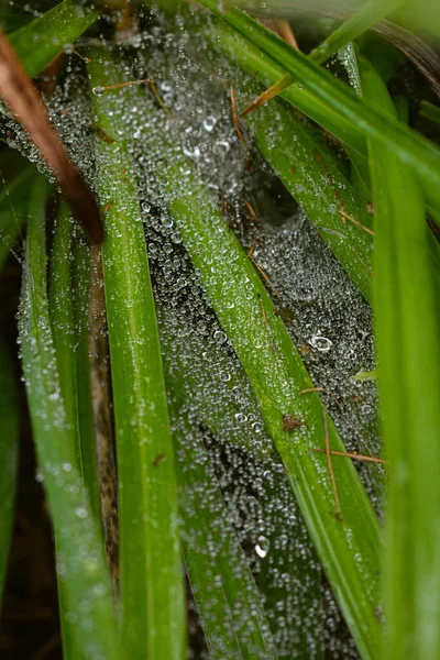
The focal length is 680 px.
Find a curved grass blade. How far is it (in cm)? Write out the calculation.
Position in the image: (282, 402)
Edges: (158, 124), (374, 657)
Apparent span = sqrt((374 - 158)**2 + (657 - 124)**2) = 575 px
Actual span ~ 13.2 cm
Distance from the camera = focal length * actual span / apparent span = 680 * 13.2 / 575 = 15.6 cm
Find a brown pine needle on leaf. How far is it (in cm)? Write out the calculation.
Position in the image: (331, 465)
Edges: (322, 408), (339, 519)
Apparent span = sqrt((339 - 322)**2 + (519 - 408)**2) = 112 px
Actual span ~ 2.4 cm
Distance from the camera = focal length * actual span / apparent span = 680 * 2.4 / 112 = 14.6 cm
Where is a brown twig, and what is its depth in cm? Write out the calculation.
Position in the image: (102, 416)
Edges: (96, 248), (116, 594)
Apparent span = sqrt((116 - 96)**2 + (594 - 248)**2) = 347 px
Actual span ~ 9.6 cm
Distance from the camera = focal length * actual span / apparent span = 680 * 9.6 / 347 = 18.8 cm
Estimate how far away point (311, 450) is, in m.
0.152
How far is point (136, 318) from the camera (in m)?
0.155
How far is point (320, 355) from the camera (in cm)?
17.8
